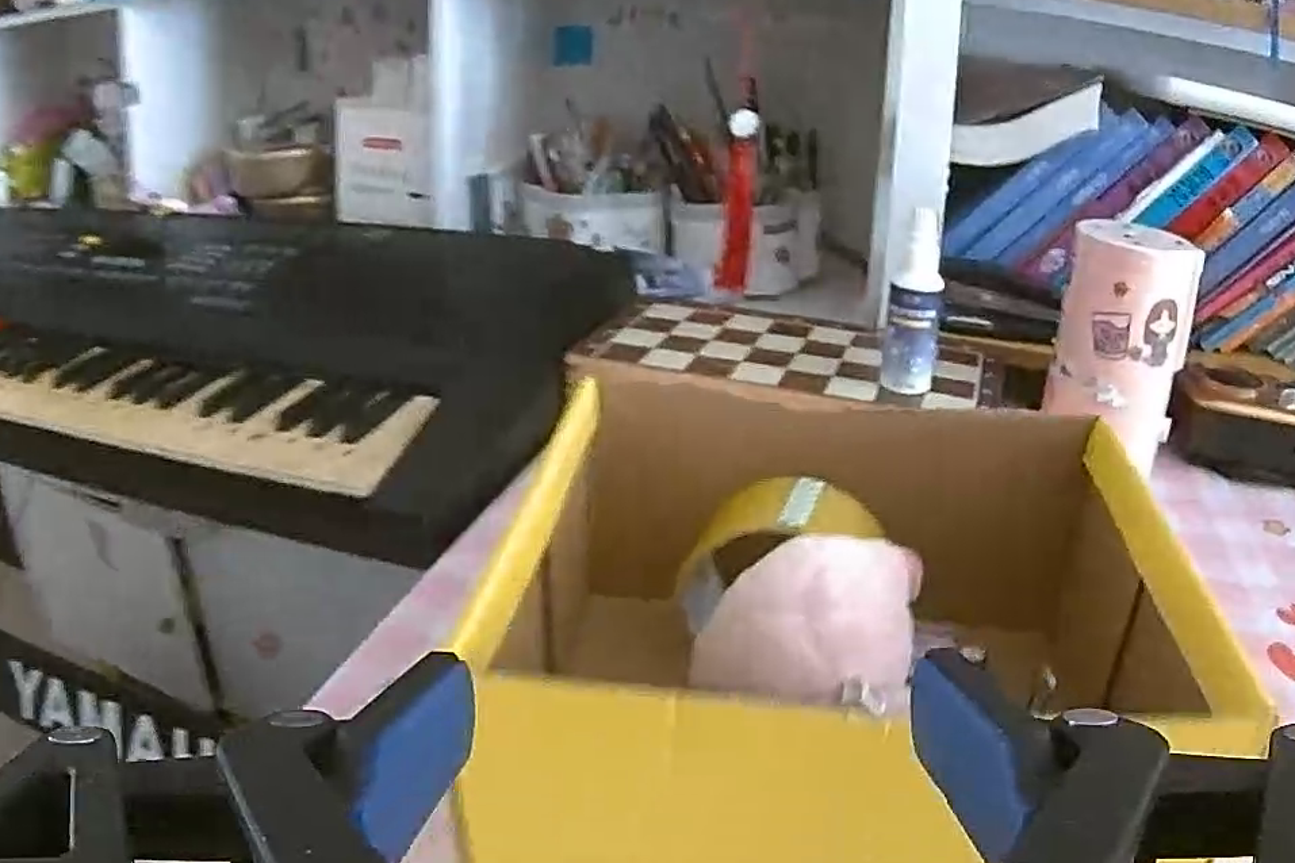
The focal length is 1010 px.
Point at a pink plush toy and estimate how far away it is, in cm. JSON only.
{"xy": [816, 625], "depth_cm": 32.8}
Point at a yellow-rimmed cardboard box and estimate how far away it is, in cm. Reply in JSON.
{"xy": [628, 808], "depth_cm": 27.3}
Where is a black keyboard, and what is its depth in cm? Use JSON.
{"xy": [343, 387], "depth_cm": 67.2}
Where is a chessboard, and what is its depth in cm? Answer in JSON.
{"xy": [801, 356], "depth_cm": 68.2}
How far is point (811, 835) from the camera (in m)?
0.27
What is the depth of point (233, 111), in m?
1.08
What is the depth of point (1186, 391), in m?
0.66
